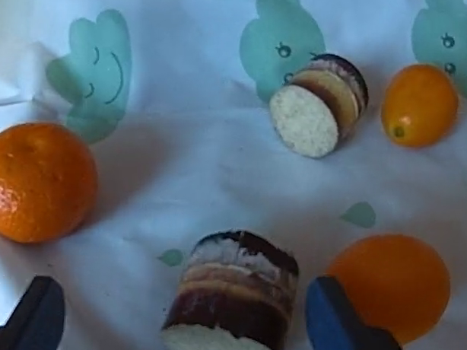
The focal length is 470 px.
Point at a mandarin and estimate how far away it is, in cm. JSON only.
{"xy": [33, 183], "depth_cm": 15.0}
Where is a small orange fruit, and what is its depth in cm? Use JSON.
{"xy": [420, 107], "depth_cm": 17.2}
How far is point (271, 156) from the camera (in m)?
0.190
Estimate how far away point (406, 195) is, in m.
0.168
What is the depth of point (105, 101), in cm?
21.9
